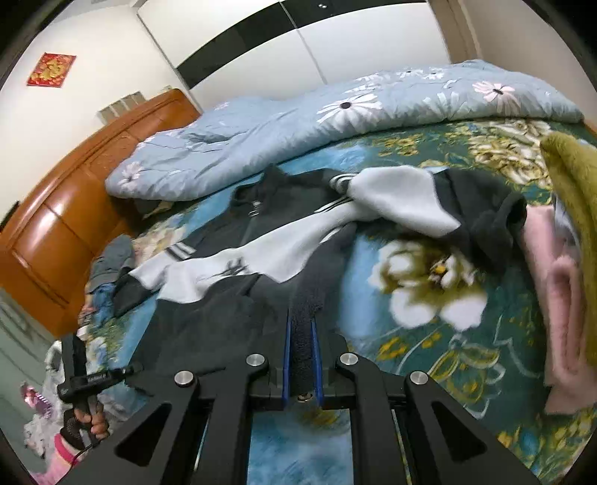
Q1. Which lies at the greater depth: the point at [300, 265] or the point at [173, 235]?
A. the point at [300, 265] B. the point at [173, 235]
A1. B. the point at [173, 235]

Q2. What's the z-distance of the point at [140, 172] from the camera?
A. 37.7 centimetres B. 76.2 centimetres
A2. B. 76.2 centimetres

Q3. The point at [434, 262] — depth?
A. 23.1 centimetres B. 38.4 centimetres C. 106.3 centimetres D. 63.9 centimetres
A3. A. 23.1 centimetres

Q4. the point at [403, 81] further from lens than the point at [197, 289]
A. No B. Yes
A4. B. Yes

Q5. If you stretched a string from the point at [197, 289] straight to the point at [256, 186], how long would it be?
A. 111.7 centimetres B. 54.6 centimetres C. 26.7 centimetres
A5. C. 26.7 centimetres

